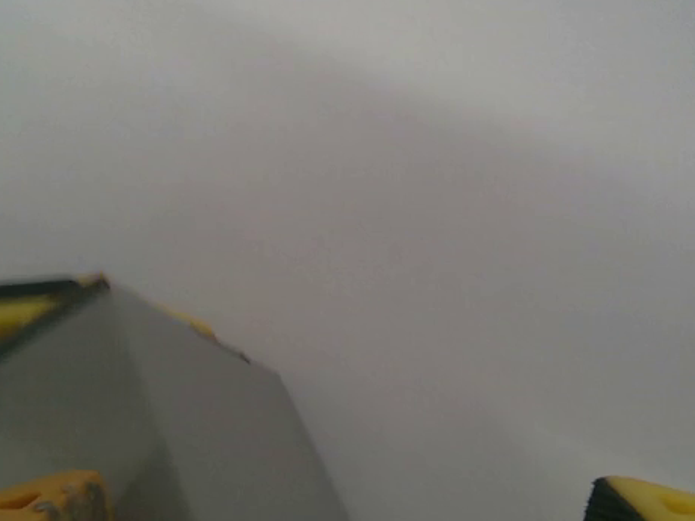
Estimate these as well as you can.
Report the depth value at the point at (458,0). 0.238 m
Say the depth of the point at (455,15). 0.236 m
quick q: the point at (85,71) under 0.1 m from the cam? No
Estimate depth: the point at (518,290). 0.197 m
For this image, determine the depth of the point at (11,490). 0.083 m
